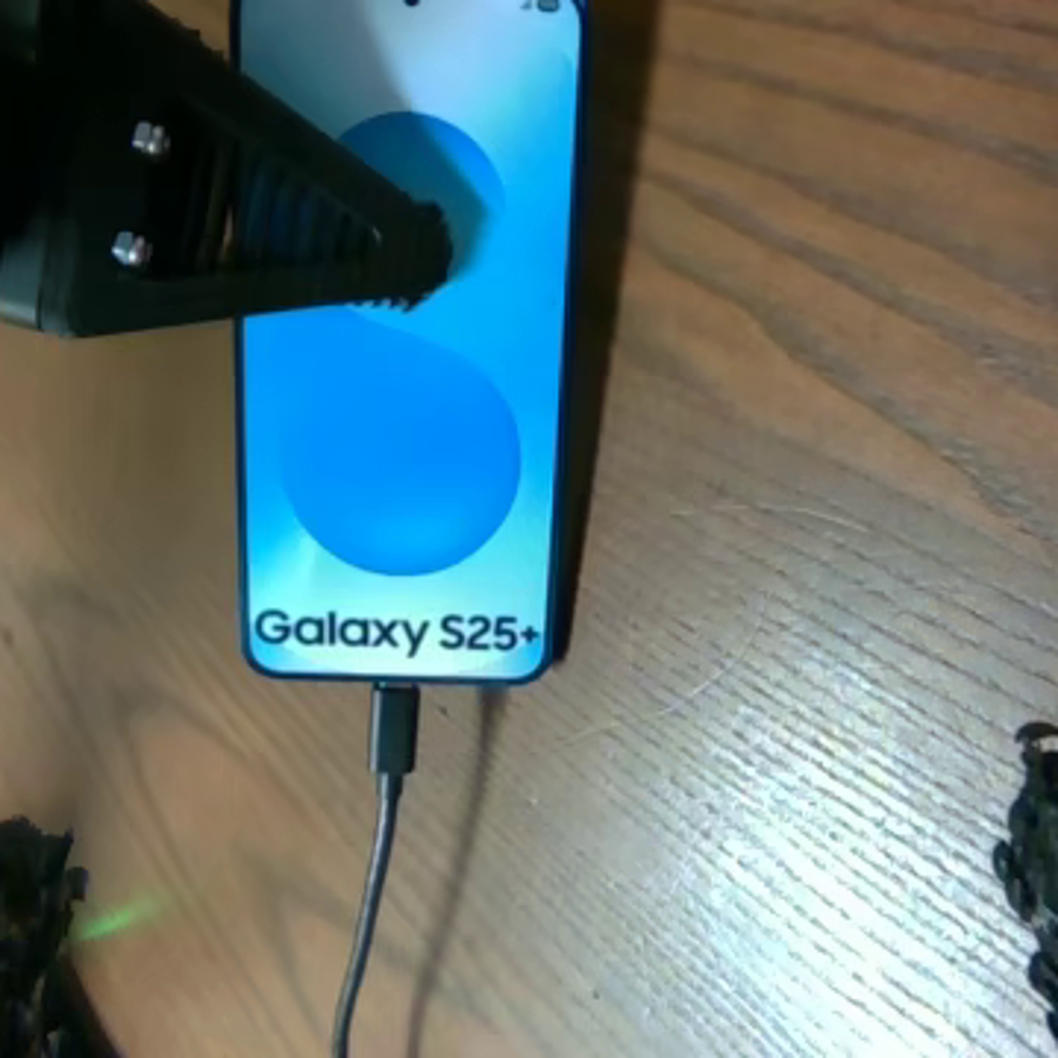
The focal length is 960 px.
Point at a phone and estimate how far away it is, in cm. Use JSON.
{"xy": [398, 401], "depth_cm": 21.9}
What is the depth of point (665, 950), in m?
0.221
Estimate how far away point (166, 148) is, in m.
0.182
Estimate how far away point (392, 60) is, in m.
0.204
